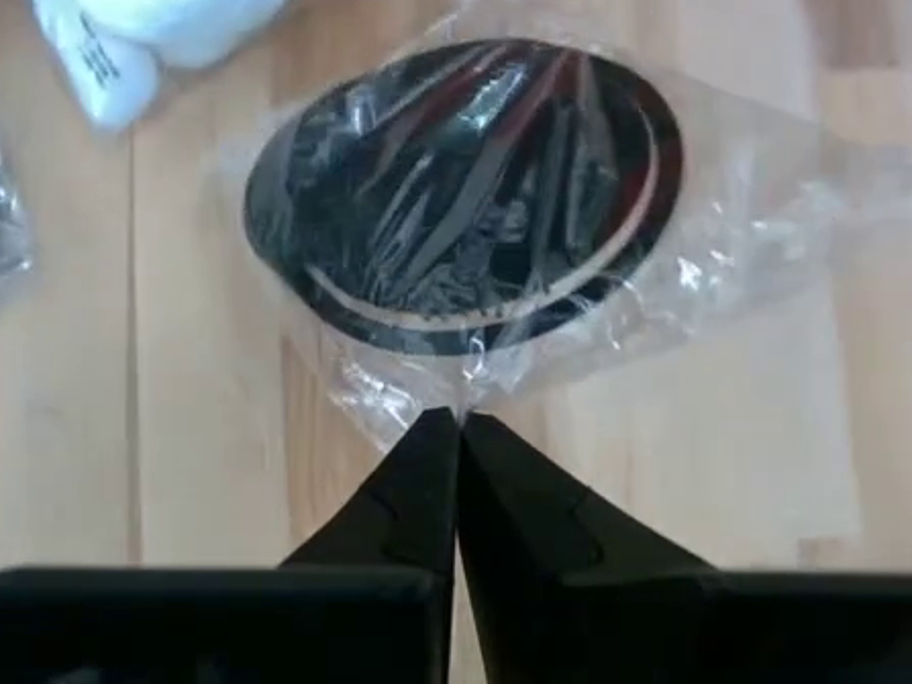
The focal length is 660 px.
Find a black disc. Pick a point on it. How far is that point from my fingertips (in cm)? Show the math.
Where the fingertips would meet: at (455, 433), depth ≈ 10.9 cm
Black disc: at (470, 176), depth ≈ 20.1 cm
Ahead = object depth - fingertip depth = 20.1 - 10.9 = 9.2 cm
Right of the fingertips ≈ 1.3 cm
Down from the fingertips ≈ -6.2 cm
Total distance = √(ahead² + right² + down²) = √(9.2² + 1.3² + (-6.2)²) = 11.2 cm
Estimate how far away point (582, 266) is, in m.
0.20
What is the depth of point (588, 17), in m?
0.21
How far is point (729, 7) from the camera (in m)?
0.22
